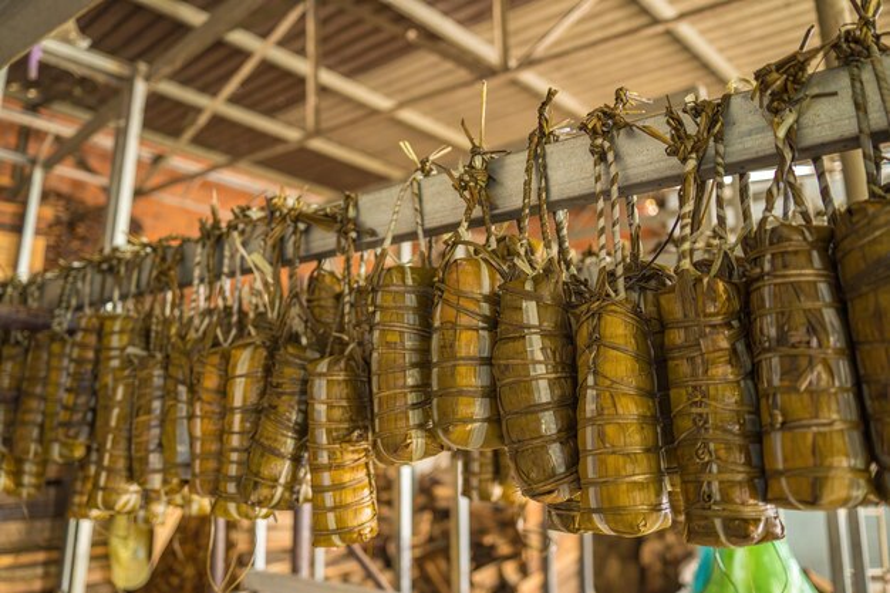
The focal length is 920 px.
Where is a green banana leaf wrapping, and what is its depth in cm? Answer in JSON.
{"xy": [805, 370], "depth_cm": 59.7}
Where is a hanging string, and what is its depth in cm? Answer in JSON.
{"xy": [855, 63], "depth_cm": 64.8}
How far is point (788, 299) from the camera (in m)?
0.61
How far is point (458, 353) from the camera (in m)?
0.74
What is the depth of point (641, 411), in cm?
66.1
